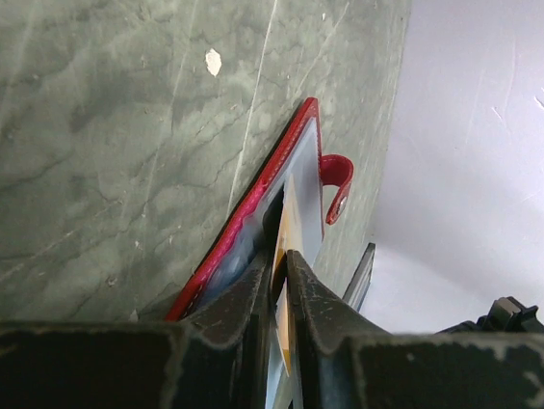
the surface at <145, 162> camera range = 0.085 m
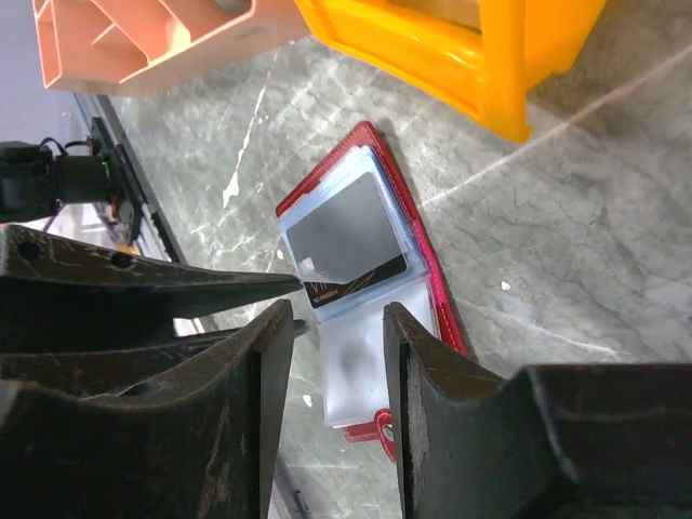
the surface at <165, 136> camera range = 0.437 m
